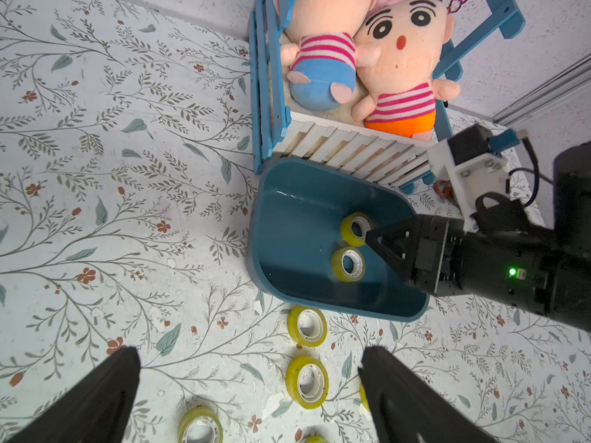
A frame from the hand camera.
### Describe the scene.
A robot arm reaches over a dark teal bin holding two rolls of yellow tape, with more rolls scattered outside it. The surface is covered with a white cloth patterned with leaves and flowers. Two plush dolls in striped tops sit on a small blue and white wooden piece of furniture behind the bin.

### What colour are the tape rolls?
Yellow with white cores

### Estimate the distance from the camera to the back roll located at (x=355, y=229). Use inches. Answer in a sentence.
That's 16.0 inches.

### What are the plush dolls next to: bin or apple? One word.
Bin

